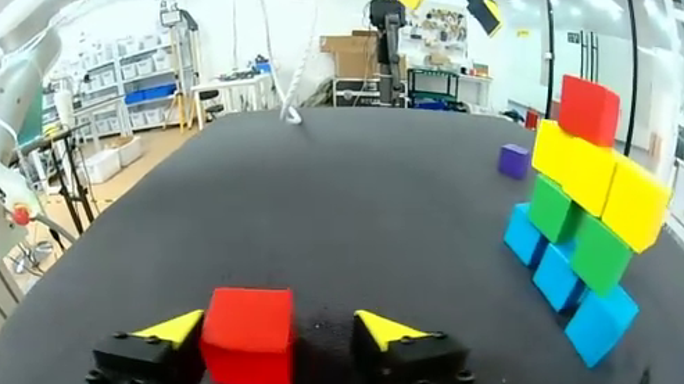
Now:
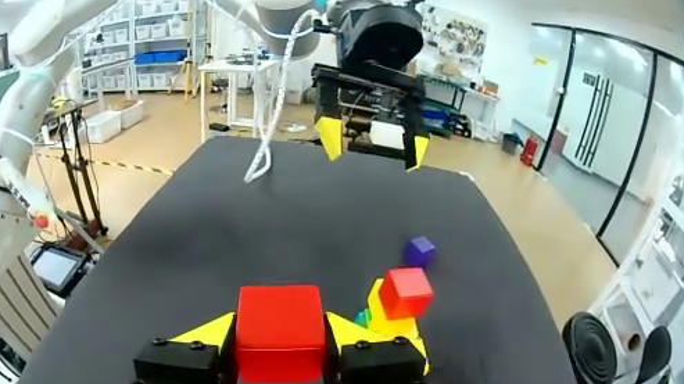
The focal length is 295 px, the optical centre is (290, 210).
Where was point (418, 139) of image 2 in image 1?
[484, 7]
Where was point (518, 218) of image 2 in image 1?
hidden
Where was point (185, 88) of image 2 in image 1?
[179, 121]
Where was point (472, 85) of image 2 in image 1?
[463, 70]
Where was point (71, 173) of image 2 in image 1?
[71, 206]
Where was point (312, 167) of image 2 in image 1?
[347, 119]
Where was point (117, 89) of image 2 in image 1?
[112, 132]
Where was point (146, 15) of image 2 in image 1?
[130, 54]
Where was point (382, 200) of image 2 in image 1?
[438, 135]
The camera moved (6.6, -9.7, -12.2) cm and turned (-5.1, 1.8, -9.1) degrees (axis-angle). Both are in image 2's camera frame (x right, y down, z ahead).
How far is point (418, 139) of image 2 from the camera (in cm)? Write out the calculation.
Match in image 1: (484, 7)
Lens distortion: too large to triangulate
Depth by eye ≈ 29.0 cm
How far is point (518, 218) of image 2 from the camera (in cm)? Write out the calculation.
Match in image 1: hidden, so can't triangulate
Depth by eye ≈ 197.5 cm
